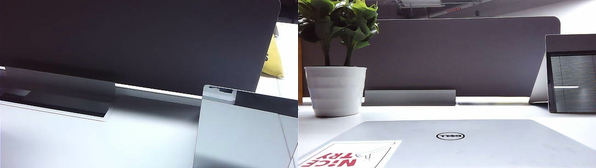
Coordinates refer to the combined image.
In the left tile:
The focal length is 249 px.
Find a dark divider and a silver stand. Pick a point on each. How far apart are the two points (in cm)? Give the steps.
Dark divider: at (138, 32), depth ≈ 68.6 cm
Silver stand: at (247, 136), depth ≈ 50.8 cm
Difference in the image plane ≈ 35.6 cm
Depth difference = 68.6 - 50.8 = 17.8 cm
Total distance = sqrt(difference in the image plane^2 + depth difference^2) = sqrt(35.6^2 + 17.8^2) = 39.8 cm
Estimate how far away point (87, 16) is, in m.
0.682
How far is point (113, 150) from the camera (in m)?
0.631
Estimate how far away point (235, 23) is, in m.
0.623
